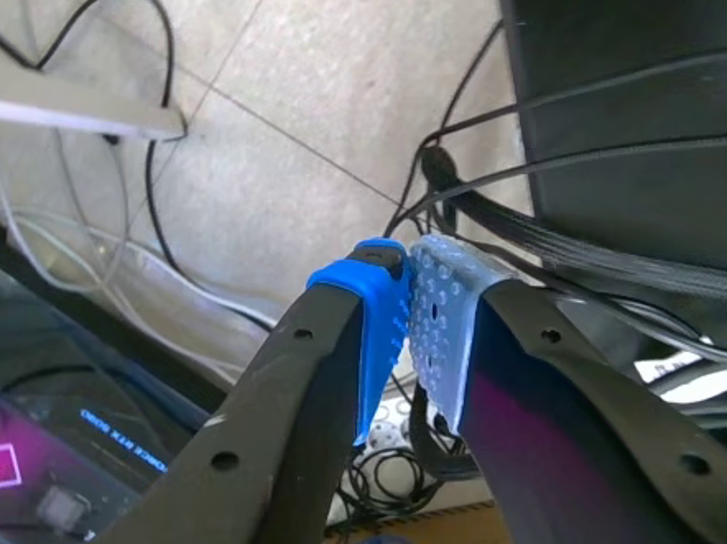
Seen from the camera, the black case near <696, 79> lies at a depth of 30.6 cm.
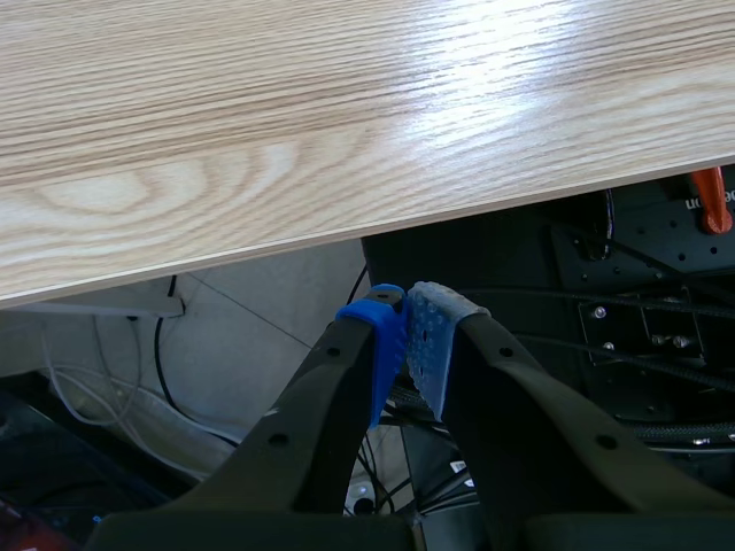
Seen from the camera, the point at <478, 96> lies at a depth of 16.1 cm.
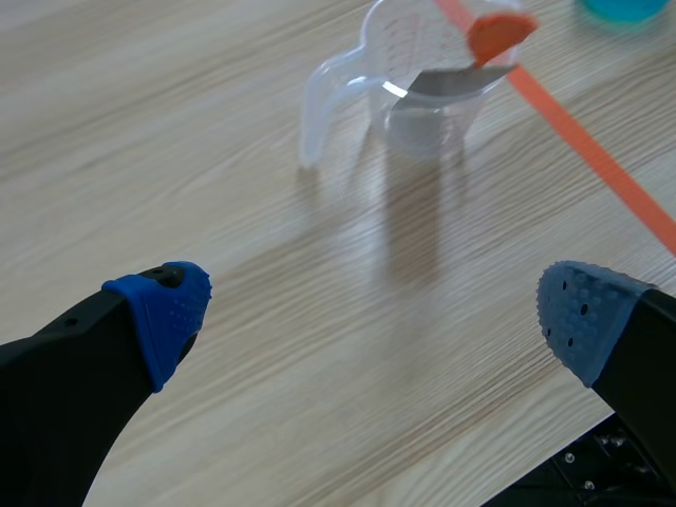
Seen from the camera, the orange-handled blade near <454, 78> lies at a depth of 23.2 cm.
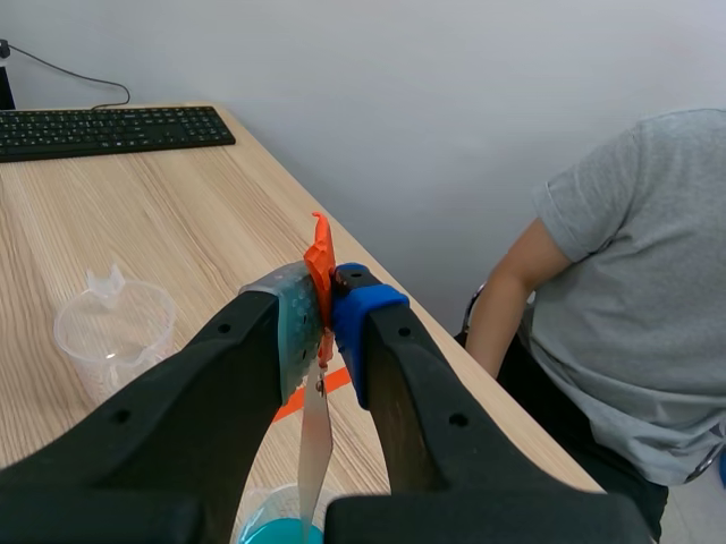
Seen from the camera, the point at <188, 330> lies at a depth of 49.4 cm.
